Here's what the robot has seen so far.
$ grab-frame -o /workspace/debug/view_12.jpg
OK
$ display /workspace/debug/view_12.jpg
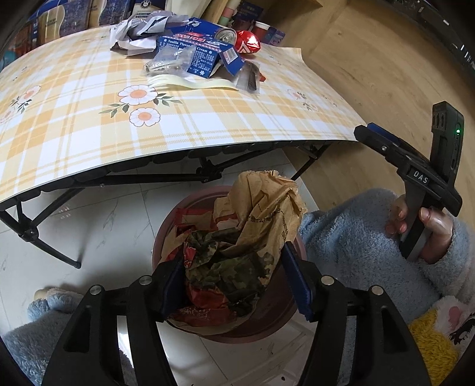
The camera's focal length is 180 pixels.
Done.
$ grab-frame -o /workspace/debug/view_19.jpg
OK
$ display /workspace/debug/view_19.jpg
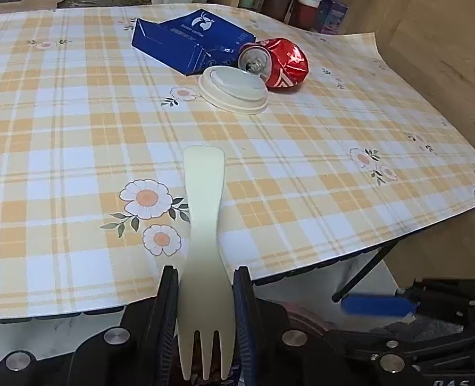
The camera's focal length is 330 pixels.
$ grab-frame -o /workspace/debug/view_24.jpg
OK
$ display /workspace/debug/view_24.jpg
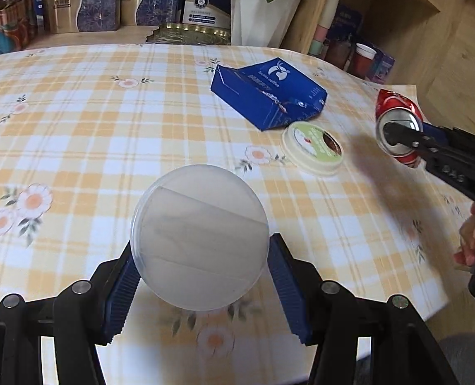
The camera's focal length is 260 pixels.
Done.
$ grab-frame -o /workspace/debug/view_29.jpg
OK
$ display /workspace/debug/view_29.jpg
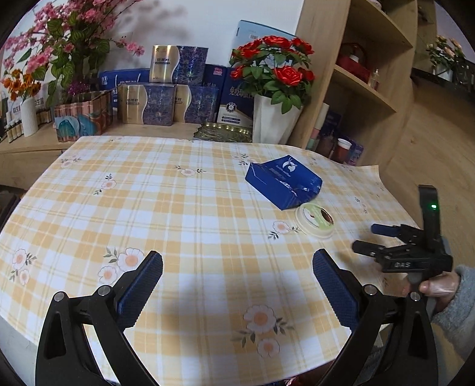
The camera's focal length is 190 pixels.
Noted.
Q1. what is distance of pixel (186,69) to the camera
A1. 567mm

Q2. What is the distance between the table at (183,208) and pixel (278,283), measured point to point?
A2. 185mm

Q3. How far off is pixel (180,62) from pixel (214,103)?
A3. 222mm

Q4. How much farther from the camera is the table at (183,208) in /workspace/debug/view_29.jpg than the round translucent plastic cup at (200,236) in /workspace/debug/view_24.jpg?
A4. 195mm

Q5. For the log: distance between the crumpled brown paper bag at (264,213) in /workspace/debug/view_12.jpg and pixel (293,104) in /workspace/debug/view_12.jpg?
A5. 225mm

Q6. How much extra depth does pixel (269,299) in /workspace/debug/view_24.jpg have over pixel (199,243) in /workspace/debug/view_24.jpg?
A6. 89mm

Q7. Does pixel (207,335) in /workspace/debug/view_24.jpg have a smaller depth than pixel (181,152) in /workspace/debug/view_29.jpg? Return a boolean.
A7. true

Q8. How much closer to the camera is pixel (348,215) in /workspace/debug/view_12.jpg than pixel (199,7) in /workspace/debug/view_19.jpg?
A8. 303mm

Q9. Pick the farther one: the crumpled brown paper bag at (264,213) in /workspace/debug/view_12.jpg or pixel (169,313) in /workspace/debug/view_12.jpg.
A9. the crumpled brown paper bag at (264,213) in /workspace/debug/view_12.jpg

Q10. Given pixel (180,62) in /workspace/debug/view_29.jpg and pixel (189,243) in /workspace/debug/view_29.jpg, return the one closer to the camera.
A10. pixel (189,243) in /workspace/debug/view_29.jpg

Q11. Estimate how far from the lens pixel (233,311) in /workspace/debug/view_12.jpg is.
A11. 87mm

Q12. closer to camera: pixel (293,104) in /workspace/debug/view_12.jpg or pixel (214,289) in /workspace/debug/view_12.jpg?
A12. pixel (214,289) in /workspace/debug/view_12.jpg

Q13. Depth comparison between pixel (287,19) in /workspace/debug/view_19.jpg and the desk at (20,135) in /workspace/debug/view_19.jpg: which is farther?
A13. pixel (287,19) in /workspace/debug/view_19.jpg

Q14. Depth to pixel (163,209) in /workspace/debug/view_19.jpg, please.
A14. 237mm

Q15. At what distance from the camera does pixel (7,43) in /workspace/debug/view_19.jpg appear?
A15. 343mm

